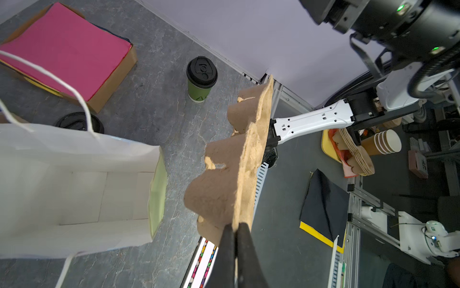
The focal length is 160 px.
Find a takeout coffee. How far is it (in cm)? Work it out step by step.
Location: (201, 78)
Endpoints: (187, 80), (217, 78)
Span in pixels = sqrt((217 - 187)**2 + (80 - 78)**2) = 30 px
True span ~ 8.4 cm
Distance from the camera = focal length * true span / span in pixels = 160 * 8.4 / 30 = 44.8 cm
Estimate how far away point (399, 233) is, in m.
0.68
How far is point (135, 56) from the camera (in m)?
0.50
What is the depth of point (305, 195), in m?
0.59
